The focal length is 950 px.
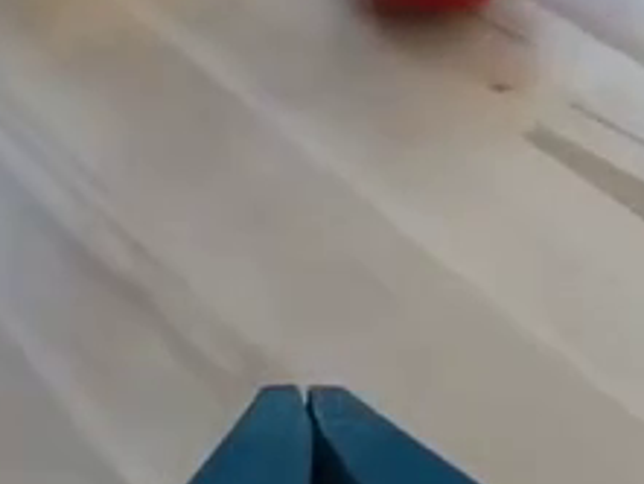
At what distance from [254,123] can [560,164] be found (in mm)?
81

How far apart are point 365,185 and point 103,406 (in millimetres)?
87

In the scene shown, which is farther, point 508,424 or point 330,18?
point 330,18

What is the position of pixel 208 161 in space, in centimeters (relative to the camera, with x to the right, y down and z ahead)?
(-3.1, -2.1, 25.3)

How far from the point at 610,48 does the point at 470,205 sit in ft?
0.23

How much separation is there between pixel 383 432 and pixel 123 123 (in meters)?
0.19

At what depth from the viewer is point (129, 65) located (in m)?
0.28

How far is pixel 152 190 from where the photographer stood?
247 mm

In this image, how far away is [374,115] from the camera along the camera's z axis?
0.857 feet

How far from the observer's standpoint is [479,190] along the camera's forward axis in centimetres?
24.4

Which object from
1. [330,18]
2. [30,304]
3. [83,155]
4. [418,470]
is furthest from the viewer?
[330,18]

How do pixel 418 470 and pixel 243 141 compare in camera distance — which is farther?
pixel 243 141

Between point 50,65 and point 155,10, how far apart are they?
38 millimetres

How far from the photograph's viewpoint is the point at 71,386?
0.693 ft

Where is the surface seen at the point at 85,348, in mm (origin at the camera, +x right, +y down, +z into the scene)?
(-56, 25, 217)

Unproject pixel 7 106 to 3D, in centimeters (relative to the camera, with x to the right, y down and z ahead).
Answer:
(-9.2, -4.0, 26.9)

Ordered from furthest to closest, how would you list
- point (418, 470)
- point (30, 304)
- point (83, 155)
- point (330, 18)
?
point (330, 18) > point (83, 155) > point (30, 304) > point (418, 470)

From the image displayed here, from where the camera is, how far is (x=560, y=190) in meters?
0.24

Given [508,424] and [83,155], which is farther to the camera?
[83,155]

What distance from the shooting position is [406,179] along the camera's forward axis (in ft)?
0.81

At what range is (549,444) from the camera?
200 mm

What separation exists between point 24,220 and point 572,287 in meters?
0.14

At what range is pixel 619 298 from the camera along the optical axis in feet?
0.73
